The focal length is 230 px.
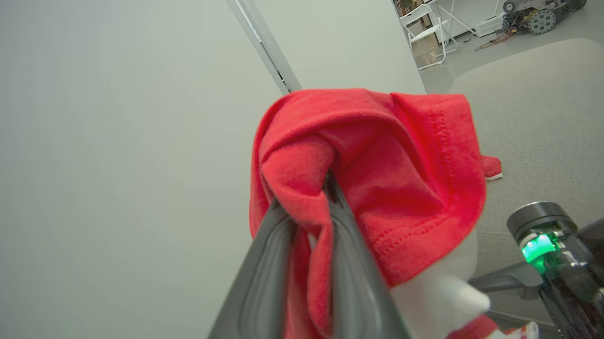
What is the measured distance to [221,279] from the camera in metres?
0.518

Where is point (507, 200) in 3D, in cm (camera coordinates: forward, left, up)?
(44.3, -41.1, -7.8)

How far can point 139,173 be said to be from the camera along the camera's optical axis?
1.414 feet

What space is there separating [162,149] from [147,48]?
0.689 ft

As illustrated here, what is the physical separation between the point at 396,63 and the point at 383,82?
0.195 metres

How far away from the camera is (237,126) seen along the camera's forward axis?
58.1 centimetres

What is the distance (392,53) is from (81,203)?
1.285 m

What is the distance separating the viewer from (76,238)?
361 mm

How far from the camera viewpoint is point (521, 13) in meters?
2.079

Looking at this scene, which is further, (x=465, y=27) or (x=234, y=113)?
(x=465, y=27)

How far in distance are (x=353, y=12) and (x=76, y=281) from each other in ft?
3.856

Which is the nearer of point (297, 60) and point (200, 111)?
point (200, 111)

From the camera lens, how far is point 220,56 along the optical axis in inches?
22.05

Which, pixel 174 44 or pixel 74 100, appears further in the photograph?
pixel 174 44

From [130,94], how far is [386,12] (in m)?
1.205

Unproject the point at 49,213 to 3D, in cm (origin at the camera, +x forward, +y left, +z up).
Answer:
(34.0, 40.0, -8.2)

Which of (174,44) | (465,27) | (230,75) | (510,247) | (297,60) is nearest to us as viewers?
(510,247)

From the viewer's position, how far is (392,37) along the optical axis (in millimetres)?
1159

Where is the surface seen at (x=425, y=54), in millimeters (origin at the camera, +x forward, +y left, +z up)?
(3352, -1831, 1603)

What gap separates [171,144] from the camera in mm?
474

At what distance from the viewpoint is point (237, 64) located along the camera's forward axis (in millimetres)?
592

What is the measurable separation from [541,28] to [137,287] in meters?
3.255

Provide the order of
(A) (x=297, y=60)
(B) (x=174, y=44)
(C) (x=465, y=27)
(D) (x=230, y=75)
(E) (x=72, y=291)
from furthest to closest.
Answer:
(C) (x=465, y=27), (A) (x=297, y=60), (D) (x=230, y=75), (B) (x=174, y=44), (E) (x=72, y=291)
